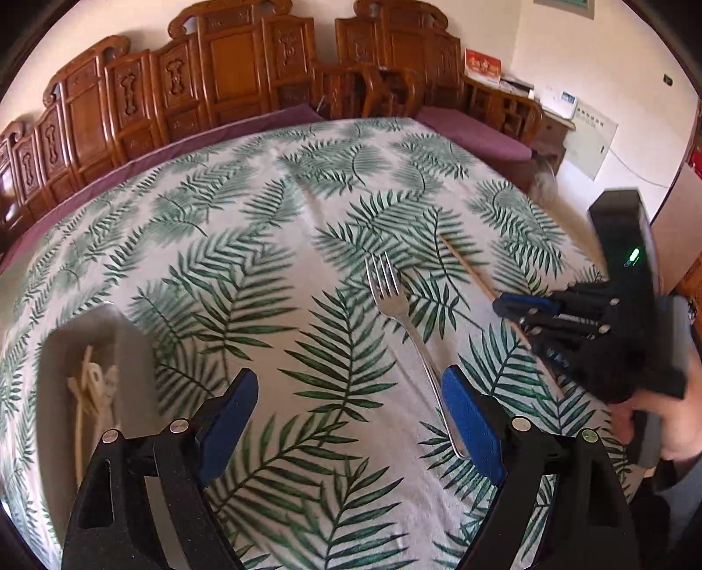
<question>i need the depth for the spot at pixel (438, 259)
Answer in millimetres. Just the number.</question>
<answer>257</answer>
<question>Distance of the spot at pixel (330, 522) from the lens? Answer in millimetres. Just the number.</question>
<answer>123</answer>
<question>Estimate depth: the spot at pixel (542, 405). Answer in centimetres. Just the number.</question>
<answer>16.8</answer>
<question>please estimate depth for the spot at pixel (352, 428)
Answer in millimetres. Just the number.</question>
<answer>163</answer>
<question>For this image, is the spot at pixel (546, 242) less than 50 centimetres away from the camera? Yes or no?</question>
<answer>yes</answer>
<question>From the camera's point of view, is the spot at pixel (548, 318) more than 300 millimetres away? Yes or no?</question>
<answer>no</answer>
